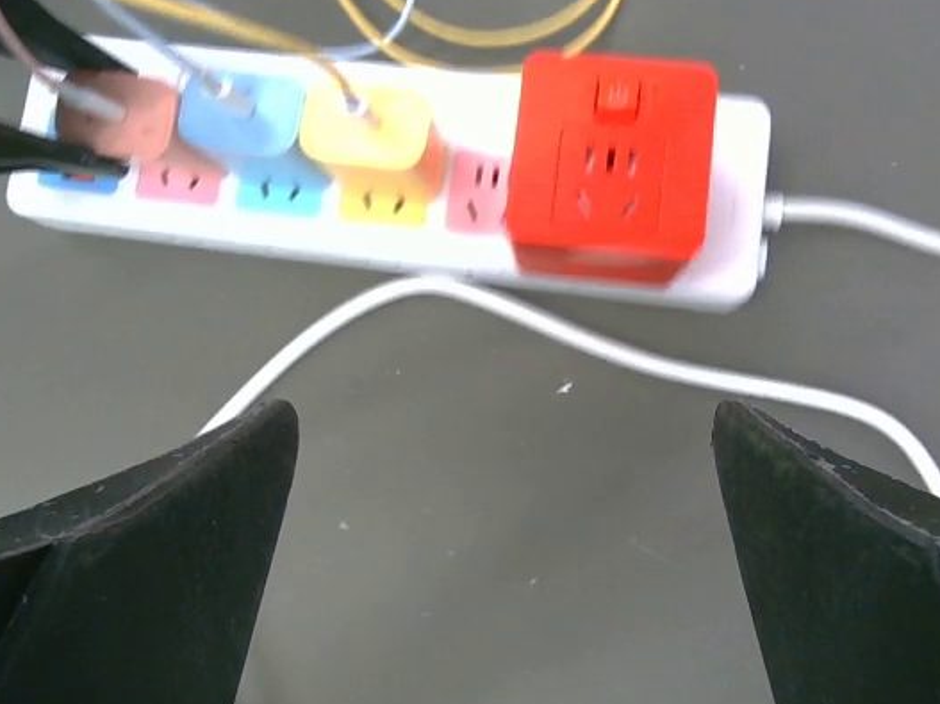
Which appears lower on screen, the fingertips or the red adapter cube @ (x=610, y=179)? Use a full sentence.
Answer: In the frame, the fingertips appear lower than the red adapter cube @ (x=610, y=179).
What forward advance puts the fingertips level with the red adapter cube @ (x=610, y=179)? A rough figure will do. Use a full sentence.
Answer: The approach-axis offset between the TCP and the red adapter cube @ (x=610, y=179) is 9 cm.
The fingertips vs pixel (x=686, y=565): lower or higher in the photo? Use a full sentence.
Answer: The fingertips are higher in the photo.
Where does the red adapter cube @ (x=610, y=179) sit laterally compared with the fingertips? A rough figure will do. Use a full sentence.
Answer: Centering the tool tip on the red adapter cube @ (x=610, y=179) calls for a sideways translation of 3 cm to the right.
